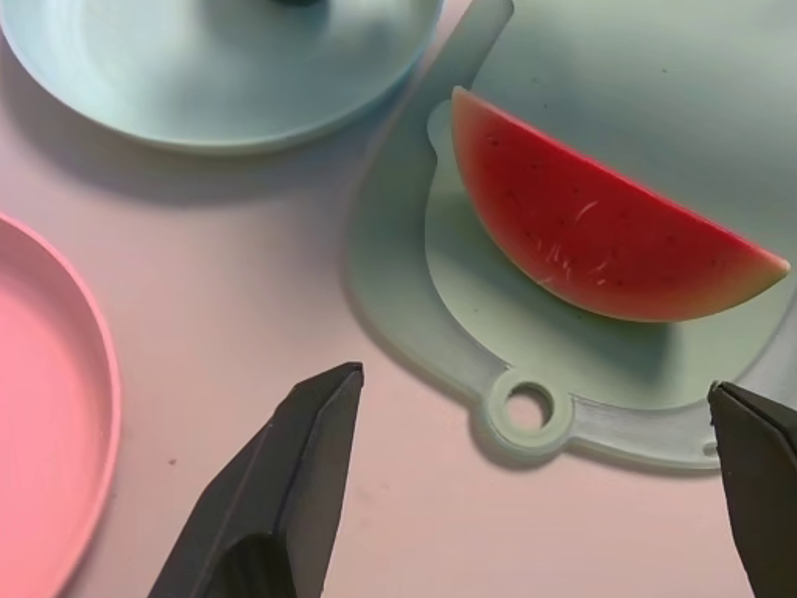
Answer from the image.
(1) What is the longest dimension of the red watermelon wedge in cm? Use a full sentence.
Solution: Tip to tip, the red watermelon wedge measures about 10.1 cm.
